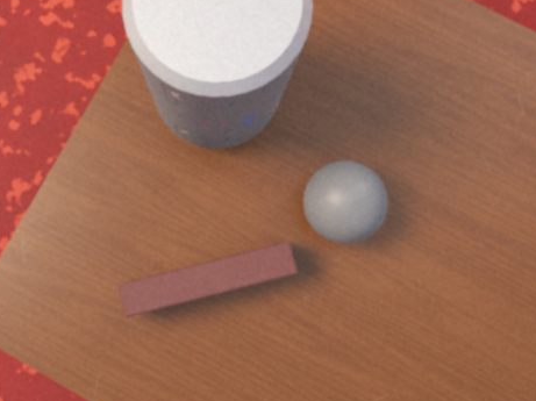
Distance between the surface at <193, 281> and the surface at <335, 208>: 74 mm
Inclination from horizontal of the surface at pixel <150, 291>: 0°
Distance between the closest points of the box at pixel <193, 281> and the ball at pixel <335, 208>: 14 mm
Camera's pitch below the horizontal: 84°
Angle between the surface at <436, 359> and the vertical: 90°
